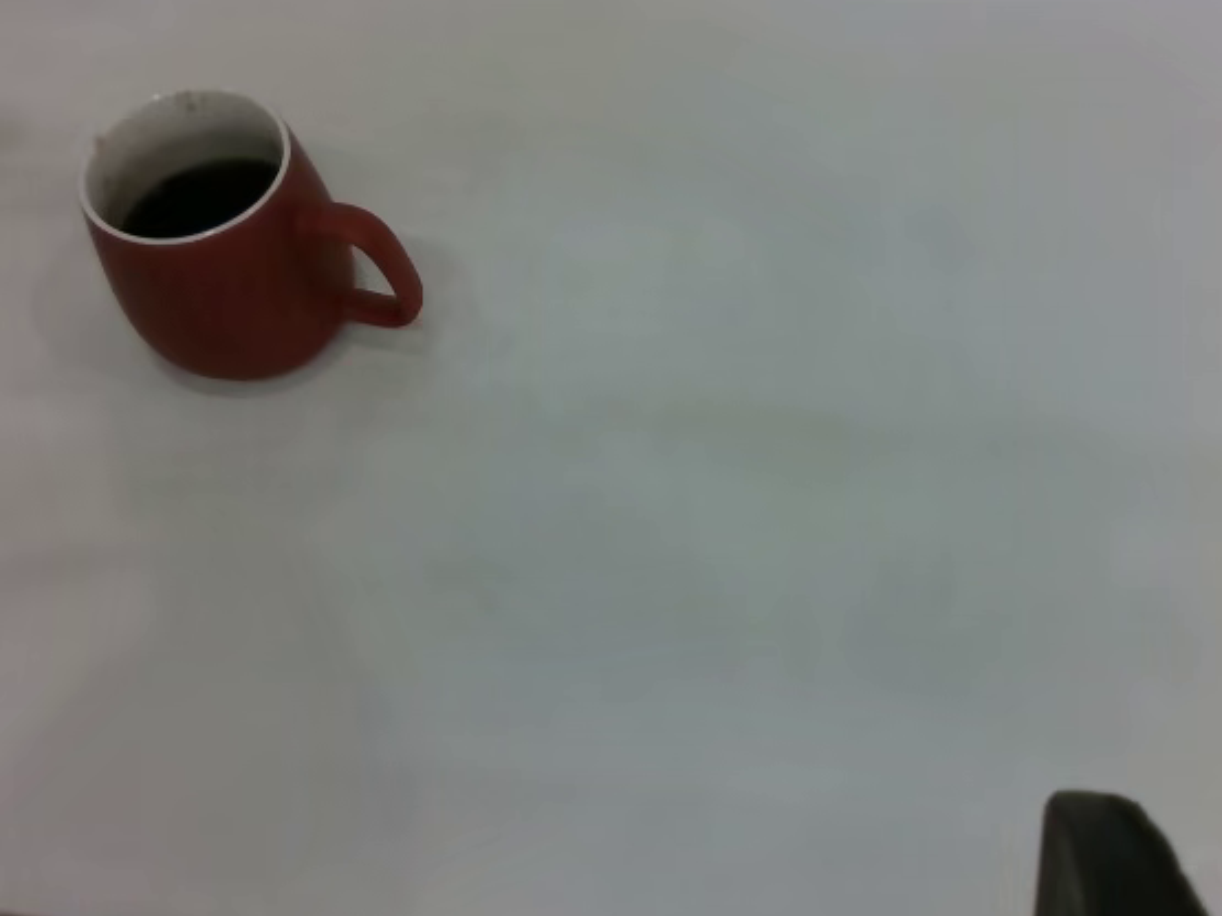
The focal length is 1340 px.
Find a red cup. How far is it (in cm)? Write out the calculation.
Location: (223, 287)
Endpoints: (114, 294), (325, 189)
Span in the image = sqrt((325 - 114)**2 + (294 - 189)**2) = 236 px
Physical span ~ 9.5 cm
Distance from the camera = focal length * physical span / span in the image = 1340 * 9.5 / 236 = 53.9 cm
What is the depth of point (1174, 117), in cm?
65.7
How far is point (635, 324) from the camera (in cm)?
59.2
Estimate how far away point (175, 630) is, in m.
0.518
